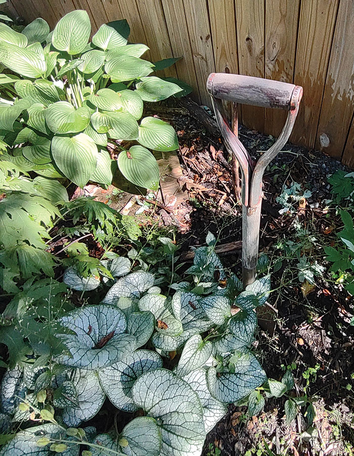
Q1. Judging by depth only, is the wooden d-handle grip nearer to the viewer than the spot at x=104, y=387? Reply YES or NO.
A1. YES

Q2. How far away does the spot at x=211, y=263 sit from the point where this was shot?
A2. About 817 mm

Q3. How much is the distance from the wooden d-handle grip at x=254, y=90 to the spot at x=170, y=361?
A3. About 463 mm

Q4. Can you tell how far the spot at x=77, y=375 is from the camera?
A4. About 714 mm

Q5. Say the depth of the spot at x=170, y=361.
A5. About 782 mm

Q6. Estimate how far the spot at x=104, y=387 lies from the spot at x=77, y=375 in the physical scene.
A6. About 55 mm

